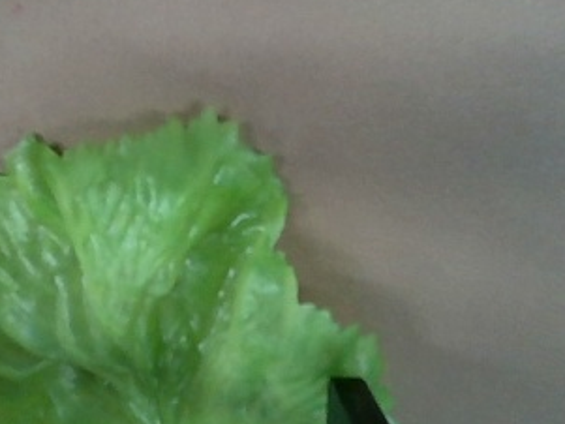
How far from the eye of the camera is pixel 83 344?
0.169m

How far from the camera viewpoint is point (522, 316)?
0.606 ft

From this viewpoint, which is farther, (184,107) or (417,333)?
(417,333)

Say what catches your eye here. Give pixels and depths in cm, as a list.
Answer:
- leaf [128, 372]: 17.1 cm

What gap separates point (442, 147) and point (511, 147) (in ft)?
0.050

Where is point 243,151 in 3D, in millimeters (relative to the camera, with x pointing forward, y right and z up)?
(164, -9, 14)

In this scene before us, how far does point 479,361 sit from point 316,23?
9.1 centimetres

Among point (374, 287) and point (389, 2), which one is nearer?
point (389, 2)

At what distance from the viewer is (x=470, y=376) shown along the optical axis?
190 mm

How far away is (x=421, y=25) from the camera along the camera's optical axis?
0.160 m

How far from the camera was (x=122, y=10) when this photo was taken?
155mm

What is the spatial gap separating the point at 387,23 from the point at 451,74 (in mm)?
18

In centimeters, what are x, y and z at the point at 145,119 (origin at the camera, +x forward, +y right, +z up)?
(16.4, -3.1, 2.1)

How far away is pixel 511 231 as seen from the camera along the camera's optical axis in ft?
0.582

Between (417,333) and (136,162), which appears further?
(417,333)

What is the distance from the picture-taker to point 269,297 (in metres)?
0.164

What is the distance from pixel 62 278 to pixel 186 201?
3.5 cm

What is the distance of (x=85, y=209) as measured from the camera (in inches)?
6.22
